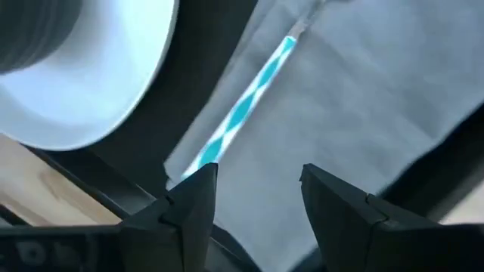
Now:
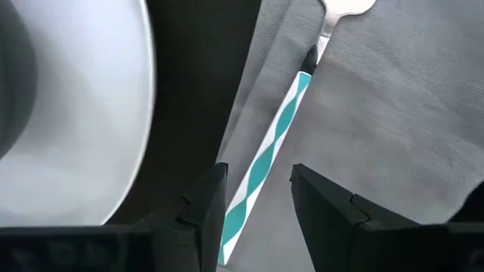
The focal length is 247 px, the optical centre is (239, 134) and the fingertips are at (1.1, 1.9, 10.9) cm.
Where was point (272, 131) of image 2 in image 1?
[255, 83]
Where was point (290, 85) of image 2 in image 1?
[277, 46]
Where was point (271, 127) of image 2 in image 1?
[256, 79]
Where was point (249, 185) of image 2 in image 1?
[227, 125]
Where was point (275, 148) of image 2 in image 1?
[254, 97]
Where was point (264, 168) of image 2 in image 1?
[242, 112]
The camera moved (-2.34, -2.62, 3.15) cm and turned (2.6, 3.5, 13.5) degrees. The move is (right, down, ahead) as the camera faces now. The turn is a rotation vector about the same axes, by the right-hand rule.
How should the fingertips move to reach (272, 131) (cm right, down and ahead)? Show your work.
In image 1: (255, 83)
Lens distortion: small
Corrected for the turn = (255, 83) rotated by (-2.6, -3.5, -13.5) degrees = (229, 94)
Shift in x = 229 - 272 = -43 px
Pixels from centre = 229 - 239 = -10 px
Depth = (focal length · move right - pixels from centre · move ahead) / shift = (247 · (-2.34) - (-10) · 3.15) / (-43) = (-577.98 - (-31.5)) / (-43) = -546.48 / (-43) = 12.7 cm
Right of the camera = (x - centre x) · depth / focal length = (272 - 239) · 12.7 / 247 = 1.7 cm
Down from the camera = (y - centre y) · depth / focal length = (131 - 134) · 12.7 / 247 = -0.2 cm
Offset = (right, down, depth) - fingertips = (1.7, -0.2, 12.7) - (1.1, 1.9, 10.9) = (0.6, -2.1, 1.8) cm
Between the fingers? no
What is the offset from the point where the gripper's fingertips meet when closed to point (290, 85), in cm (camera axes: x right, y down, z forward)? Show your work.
In image 1: (277, 46)
Lens distortion: small
Corrected for the turn = (277, 46) rotated by (-2.6, -3.5, -13.5) degrees = (242, 54)
Shift in x = 242 - 290 = -48 px
Pixels from centre = 242 - 239 = 3 px
Depth = (focal length · move right - pixels from centre · move ahead) / shift = (247 · (-2.34) - 3 · 3.15) / (-48) = (-577.98 - 9.45) / (-48) = -587.43 / (-48) = 12.2 cm
Right of the camera = (x - centre x) · depth / focal length = (290 - 239) · 12.2 / 247 = 2.5 cm
Down from the camera = (y - centre y) · depth / focal length = (85 - 134) · 12.2 / 247 = -2.4 cm
Offset = (right, down, depth) - fingertips = (2.5, -2.4, 12.2) - (1.1, 1.9, 10.9) = (1.4, -4.3, 1.3) cm
Between the fingers? no
